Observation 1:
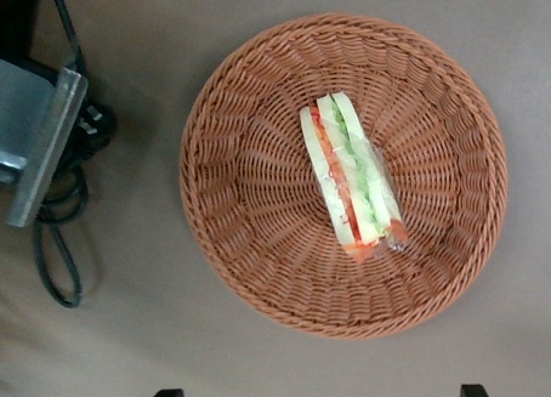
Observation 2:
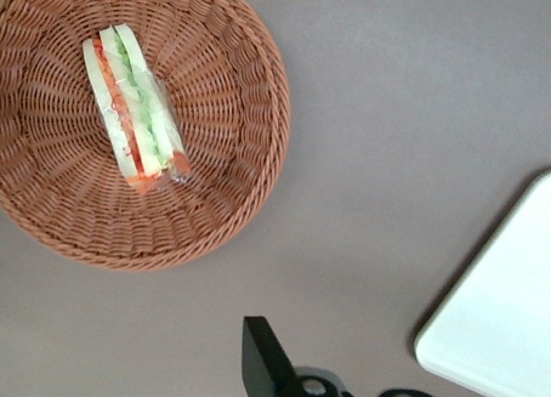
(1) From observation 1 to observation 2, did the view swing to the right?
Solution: Yes
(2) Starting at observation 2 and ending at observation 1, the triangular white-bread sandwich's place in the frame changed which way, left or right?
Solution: Right
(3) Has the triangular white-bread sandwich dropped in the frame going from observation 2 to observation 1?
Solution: Yes
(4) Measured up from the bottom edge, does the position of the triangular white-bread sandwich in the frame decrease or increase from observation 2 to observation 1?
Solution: Decrease
